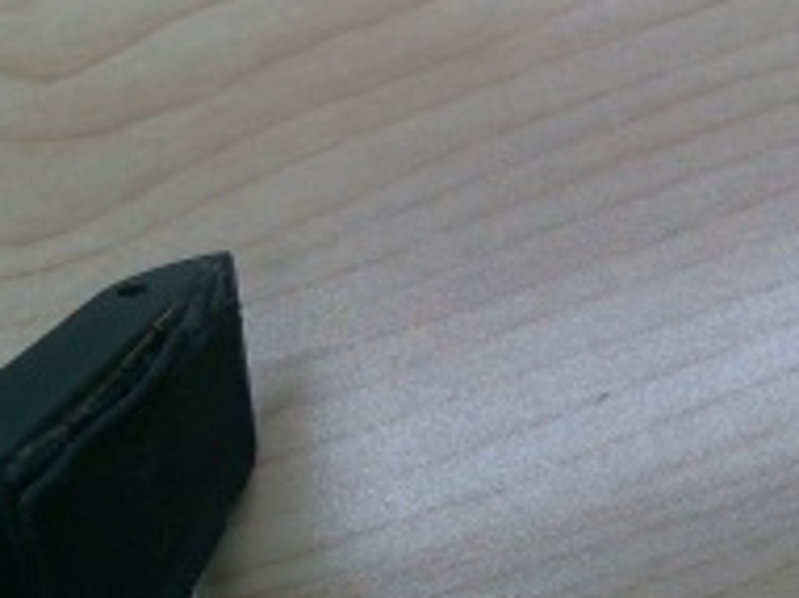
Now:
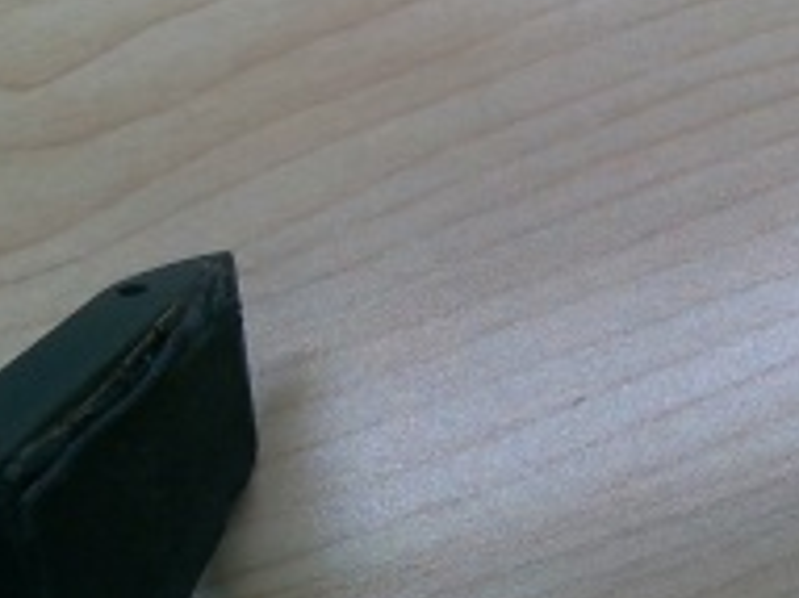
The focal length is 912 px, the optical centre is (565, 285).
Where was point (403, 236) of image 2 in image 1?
[428, 230]
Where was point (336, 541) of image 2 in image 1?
[361, 533]
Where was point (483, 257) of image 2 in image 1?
[508, 252]
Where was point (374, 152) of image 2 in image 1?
[399, 147]
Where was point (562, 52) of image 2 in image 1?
[587, 49]
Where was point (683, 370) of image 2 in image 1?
[708, 367]
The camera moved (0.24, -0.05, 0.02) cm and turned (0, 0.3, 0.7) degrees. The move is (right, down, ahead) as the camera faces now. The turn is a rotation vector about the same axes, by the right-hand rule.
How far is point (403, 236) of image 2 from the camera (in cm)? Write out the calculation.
In image 1: (428, 230)
Lens distortion: small
Corrected for the turn = (428, 230) rotated by (0, -0.3, -0.7) degrees = (422, 232)
Parallax in x = 422 - 403 = 19 px
Pixels from centre = 422 - 565 = -143 px
Depth = (focal length × move right - pixels from centre × move ahead) / parallax = (912 × 0.24 - (-143) × 0.02) / 19 = (218.88 - (-2.86)) / 19 = 221.74 / 19 = 11.7 cm
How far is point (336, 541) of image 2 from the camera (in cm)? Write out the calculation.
In image 1: (361, 533)
Lens distortion: small
Corrected for the turn = (361, 533) rotated by (0, -0.3, -0.7) degrees = (359, 536)
Parallax in x = 359 - 336 = 23 px
Pixels from centre = 359 - 565 = -206 px
Depth = (focal length × move right - pixels from centre × move ahead) / parallax = (912 × 0.24 - (-206) × 0.02) / 23 = (218.88 - (-4.12)) / 23 = 223 / 23 = 9.7 cm
